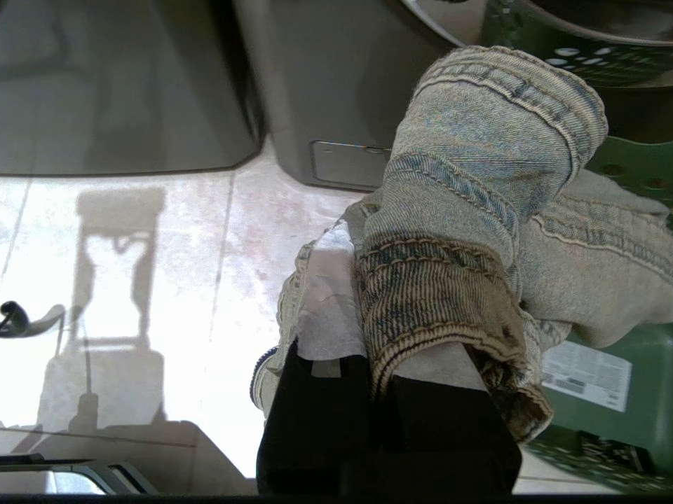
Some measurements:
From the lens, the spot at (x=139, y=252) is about 0.680 meters away.
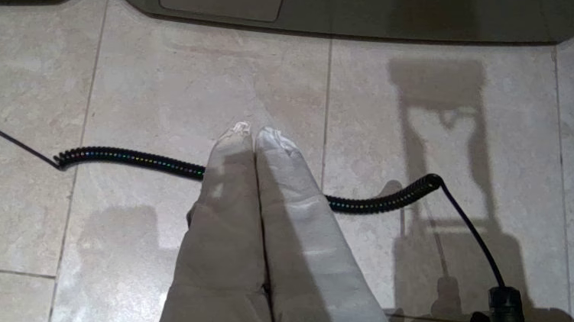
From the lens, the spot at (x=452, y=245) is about 0.699 meters away.
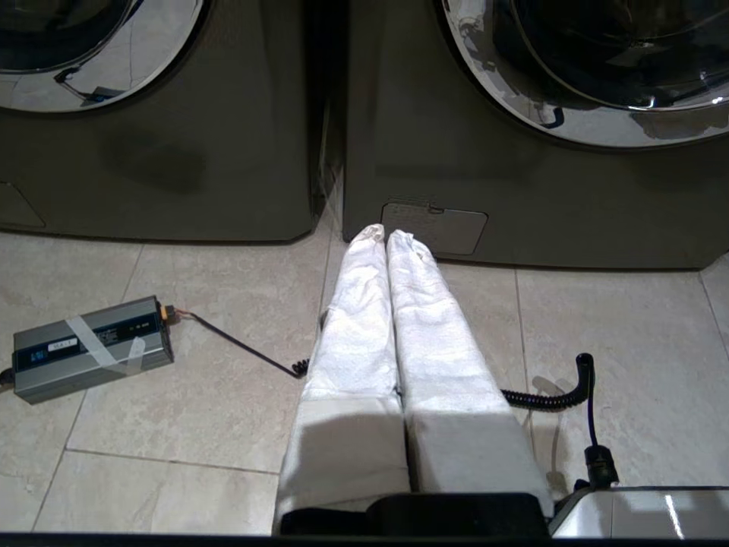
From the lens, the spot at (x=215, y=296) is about 0.819 meters away.
